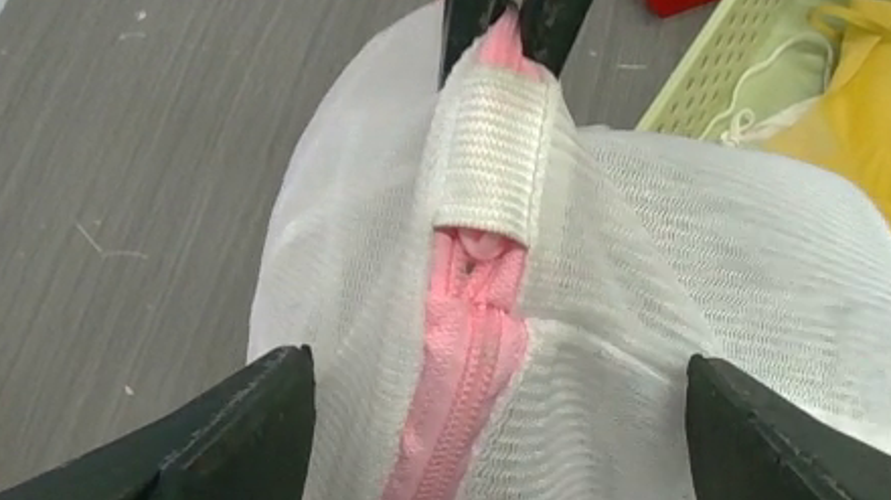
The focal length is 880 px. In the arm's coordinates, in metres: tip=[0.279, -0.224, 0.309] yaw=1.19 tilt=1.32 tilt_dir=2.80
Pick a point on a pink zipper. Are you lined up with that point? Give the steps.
Pink zipper: pixel (472, 330)
Spot straight below the gripper: (497, 371)
Offset right in the picture ≈ 0.004 m
Offset up in the picture ≈ -0.006 m (measured parallel to the ground, though from here the point appears above the landing spot)
Picture right, in the arm's axes = (cos(yaw), sin(yaw)) = (cos(1.19), sin(1.19)) = (0.372, 0.928)
Picture up, in the arm's axes = (-sin(yaw), cos(yaw)) = (-0.928, 0.372)
Move = offset right * picture right + offset up * picture up = 0.004 * (0.372, 0.928) + (-0.006) * (-0.928, 0.372) = (0.007, 0.001) m
New position = tip + move = (0.279, -0.224) + (0.007, 0.001) = (0.286, -0.223) m
Length of the move = sqrt(0.007^2 + 0.001^2) = 0.007 m
Lined up (within 0.02 m)? 0.007 < 0.02, so yes
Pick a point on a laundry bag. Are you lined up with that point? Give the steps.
Laundry bag: pixel (515, 256)
Spot straight below the gripper: (497, 371)
Offset right in the picture ≈ 0.009 m
Offset up in the picture ≈ 0.004 m
Picture right, in the arm's axes = (cos(yaw), sin(yaw)) = (cos(1.19), sin(1.19)) = (0.372, 0.928)
Picture up, in the arm's axes = (-sin(yaw), cos(yaw)) = (-0.928, 0.372)
Move = offset right * picture right + offset up * picture up = 0.009 * (0.372, 0.928) + 0.004 * (-0.928, 0.372) = (0.000, 0.010) m
New position = tip + move = (0.279, -0.224) + (0.000, 0.010) = (0.279, -0.214) m
Length of the move = sqrt(0.000^2 + 0.010^2) = 0.010 m
Lined up (within 0.02 m)? 0.010 < 0.02, so yes
